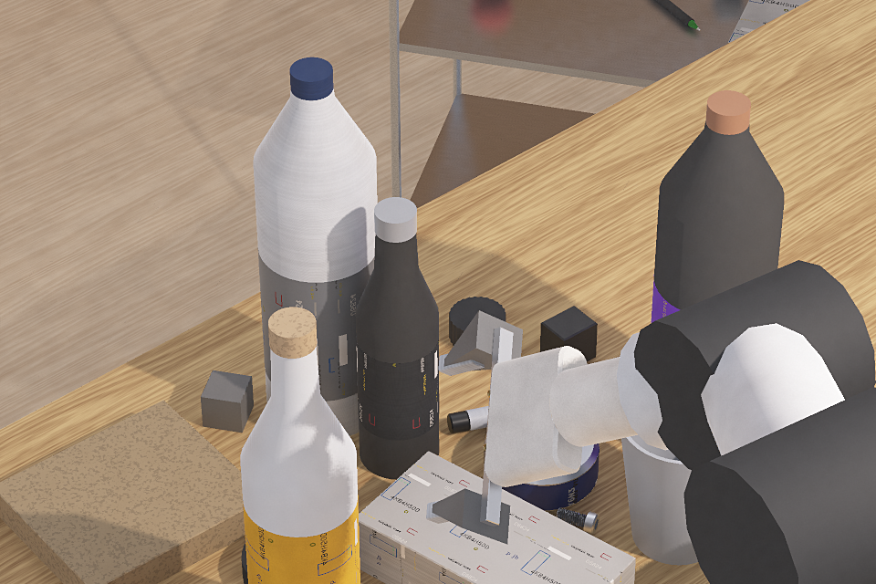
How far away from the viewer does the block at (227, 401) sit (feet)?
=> about 6.8 ft
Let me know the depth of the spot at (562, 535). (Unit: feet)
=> about 6.3 ft
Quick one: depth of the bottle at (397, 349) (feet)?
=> about 6.4 ft
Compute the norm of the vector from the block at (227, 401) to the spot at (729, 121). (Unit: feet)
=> about 1.5 ft
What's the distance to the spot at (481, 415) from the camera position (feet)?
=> about 6.8 ft
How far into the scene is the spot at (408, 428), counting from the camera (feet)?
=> about 6.6 ft
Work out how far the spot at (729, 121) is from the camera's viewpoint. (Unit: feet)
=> about 6.1 ft
